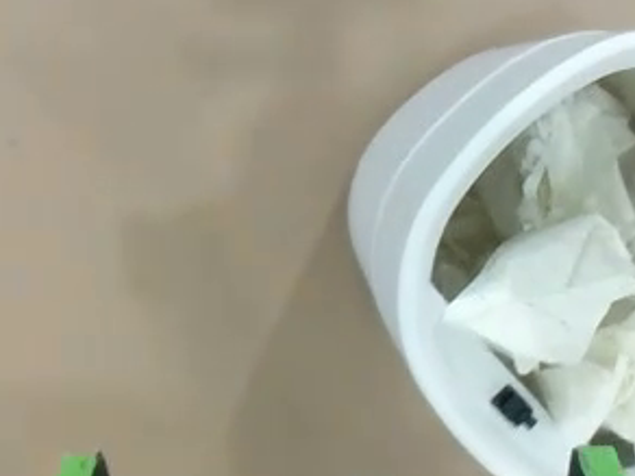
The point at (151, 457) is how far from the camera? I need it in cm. About 34.2 centimetres.
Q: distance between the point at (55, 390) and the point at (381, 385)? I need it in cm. Around 14.5 centimetres, point to point.
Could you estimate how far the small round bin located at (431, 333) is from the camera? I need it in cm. It's roughly 19.9 centimetres from the lens.
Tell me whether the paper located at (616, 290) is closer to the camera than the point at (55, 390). yes
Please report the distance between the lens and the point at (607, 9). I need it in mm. Estimated at 313 millimetres.
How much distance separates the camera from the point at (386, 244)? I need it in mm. Depth: 222 millimetres.
